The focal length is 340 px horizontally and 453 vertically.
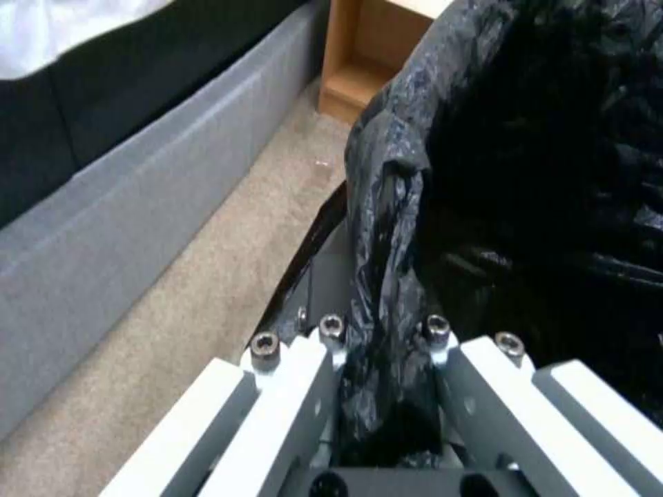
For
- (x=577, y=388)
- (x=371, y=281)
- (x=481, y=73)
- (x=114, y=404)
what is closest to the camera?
(x=577, y=388)

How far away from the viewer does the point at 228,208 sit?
27.57 inches

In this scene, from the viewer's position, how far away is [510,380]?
0.252ft

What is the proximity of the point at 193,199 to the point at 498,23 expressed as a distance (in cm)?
55.0

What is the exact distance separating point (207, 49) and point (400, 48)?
738 millimetres

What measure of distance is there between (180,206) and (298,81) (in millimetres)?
501

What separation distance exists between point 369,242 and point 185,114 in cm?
52.4

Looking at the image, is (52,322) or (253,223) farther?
(253,223)

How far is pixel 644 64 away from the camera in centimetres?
14.8

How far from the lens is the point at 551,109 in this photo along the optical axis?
0.568 feet

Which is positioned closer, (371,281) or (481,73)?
(371,281)

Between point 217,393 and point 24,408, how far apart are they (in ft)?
1.612

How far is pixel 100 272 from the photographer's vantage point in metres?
0.448

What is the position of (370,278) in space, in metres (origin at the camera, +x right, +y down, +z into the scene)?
(0.012, 0.007, 0.102)

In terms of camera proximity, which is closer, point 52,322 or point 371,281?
point 371,281

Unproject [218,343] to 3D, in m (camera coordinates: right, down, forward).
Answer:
(-0.177, 0.112, 0.530)

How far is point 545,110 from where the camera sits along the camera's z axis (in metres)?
0.174

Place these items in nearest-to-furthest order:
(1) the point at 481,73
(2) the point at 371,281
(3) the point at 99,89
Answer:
(2) the point at 371,281, (1) the point at 481,73, (3) the point at 99,89

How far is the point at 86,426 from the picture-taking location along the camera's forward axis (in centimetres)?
42.9

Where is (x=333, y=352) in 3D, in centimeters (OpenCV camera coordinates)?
(0.1, 2.2, 9.6)

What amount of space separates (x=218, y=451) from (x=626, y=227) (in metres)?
0.217

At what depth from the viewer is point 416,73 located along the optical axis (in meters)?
0.129

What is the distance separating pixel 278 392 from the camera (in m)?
0.078
